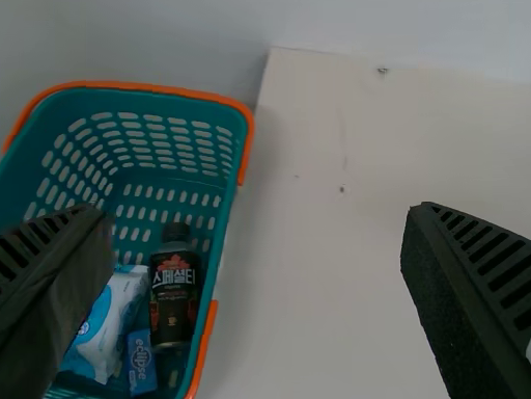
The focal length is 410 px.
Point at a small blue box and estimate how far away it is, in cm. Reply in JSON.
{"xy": [141, 364], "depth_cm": 50.5}
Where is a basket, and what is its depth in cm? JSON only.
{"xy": [157, 154], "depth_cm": 61.4}
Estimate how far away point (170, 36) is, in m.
0.621
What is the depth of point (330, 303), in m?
0.435
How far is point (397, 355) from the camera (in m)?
0.412
